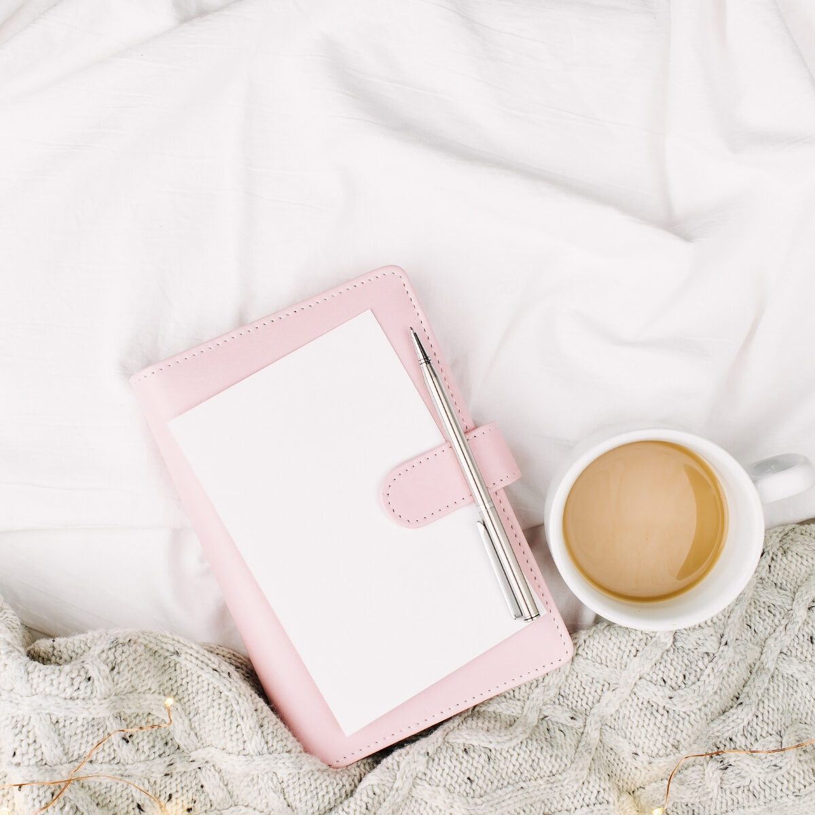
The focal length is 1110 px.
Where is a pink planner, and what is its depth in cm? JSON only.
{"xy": [346, 519], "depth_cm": 46.9}
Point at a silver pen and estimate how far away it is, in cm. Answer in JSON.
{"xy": [481, 497], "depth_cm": 47.1}
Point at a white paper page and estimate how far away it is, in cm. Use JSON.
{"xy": [339, 523], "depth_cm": 46.9}
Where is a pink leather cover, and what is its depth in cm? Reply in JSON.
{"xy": [240, 584], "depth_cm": 47.1}
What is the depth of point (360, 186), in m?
0.51
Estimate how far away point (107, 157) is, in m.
0.51
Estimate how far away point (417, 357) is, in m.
0.48
